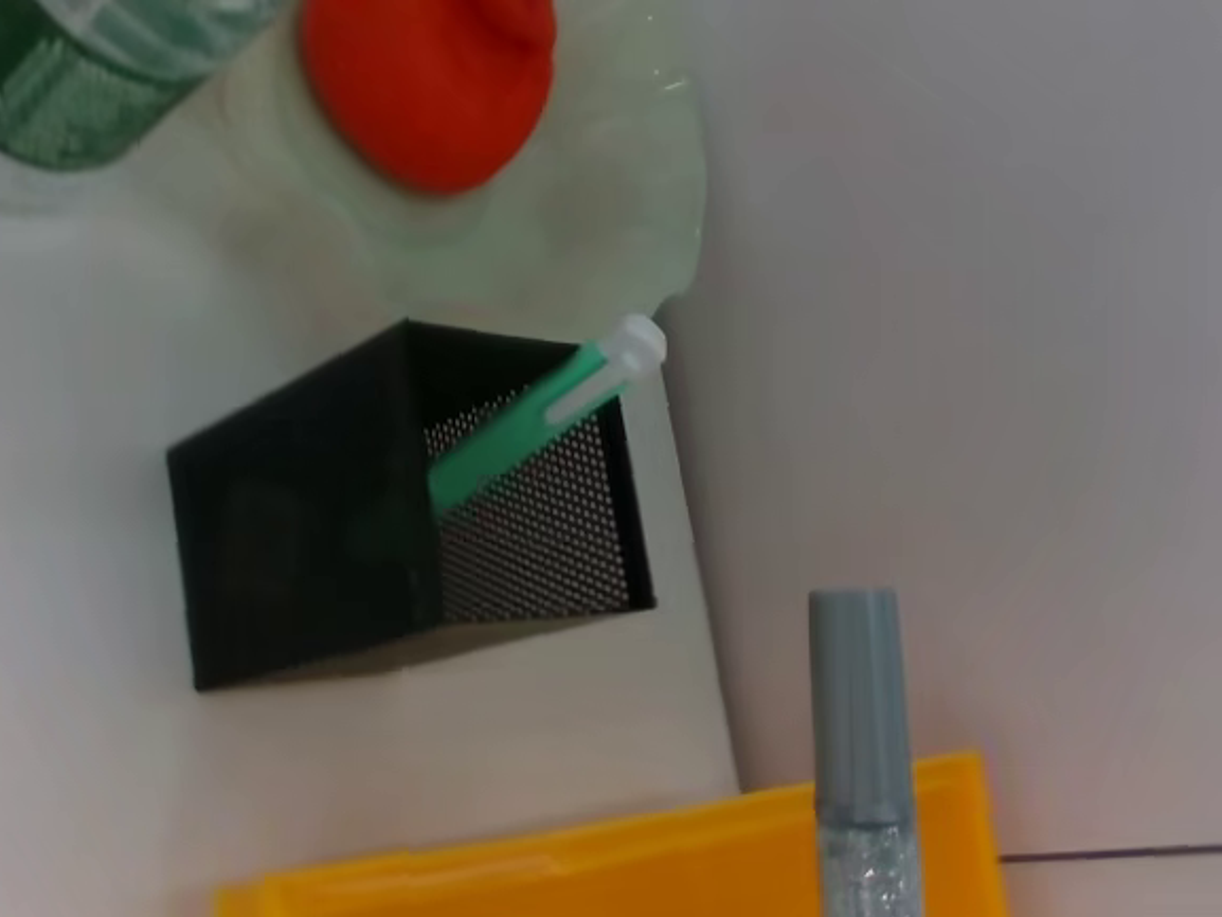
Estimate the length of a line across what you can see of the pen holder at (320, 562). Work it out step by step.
True span ≈ 12.6 cm
Opposite edges: (179, 535), (628, 455)
Apparent span = √((628 − 179)² + (535 − 455)²) = 456 px
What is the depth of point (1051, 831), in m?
0.429
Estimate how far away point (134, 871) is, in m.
0.330
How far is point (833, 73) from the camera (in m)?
0.478
